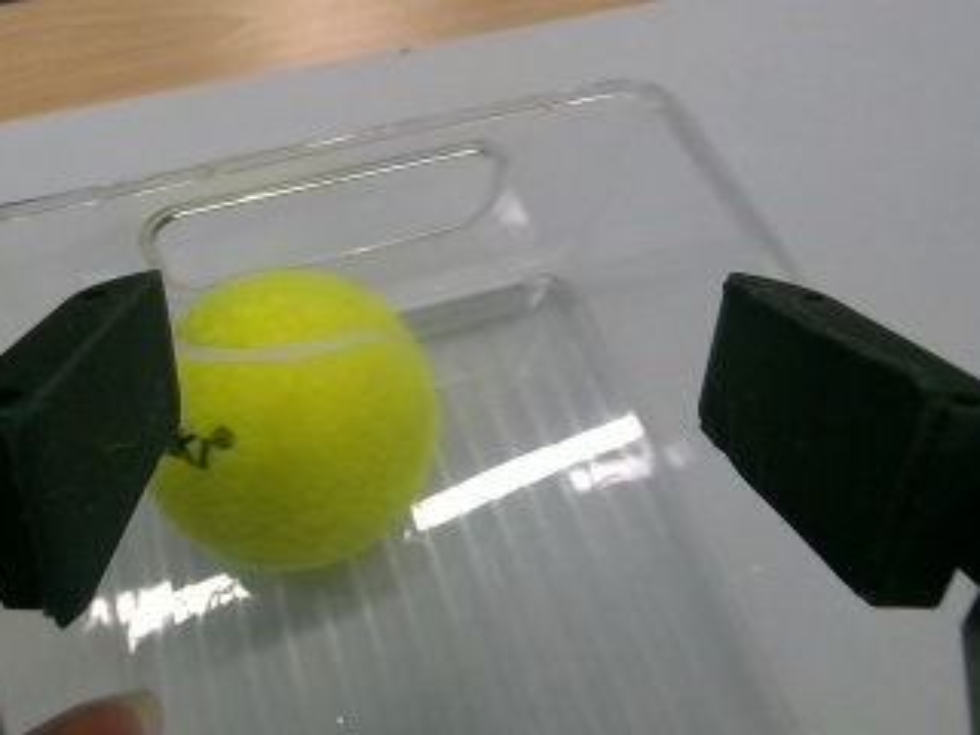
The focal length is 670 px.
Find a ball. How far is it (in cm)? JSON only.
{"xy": [304, 418], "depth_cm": 12.8}
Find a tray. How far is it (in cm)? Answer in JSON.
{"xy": [607, 614], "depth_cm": 16.9}
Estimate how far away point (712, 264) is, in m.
0.222
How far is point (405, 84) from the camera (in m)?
0.255
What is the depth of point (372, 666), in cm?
16.0
